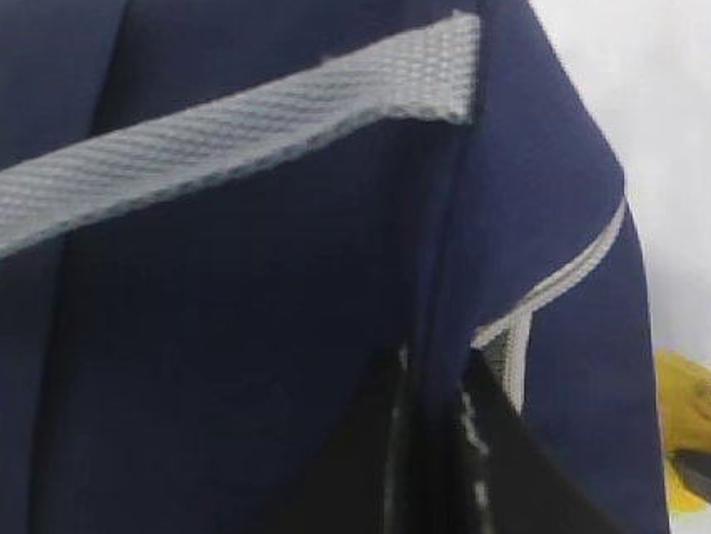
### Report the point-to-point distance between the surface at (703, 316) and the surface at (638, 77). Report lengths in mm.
~148 millimeters

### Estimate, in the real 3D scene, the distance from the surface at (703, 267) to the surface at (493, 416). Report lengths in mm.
~413 millimeters

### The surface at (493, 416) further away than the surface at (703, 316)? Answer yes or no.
no

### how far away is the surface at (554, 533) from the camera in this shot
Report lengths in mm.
~74 millimeters

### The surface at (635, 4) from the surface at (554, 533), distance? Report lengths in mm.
~494 millimeters

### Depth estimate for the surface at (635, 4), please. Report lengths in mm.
~501 millimeters

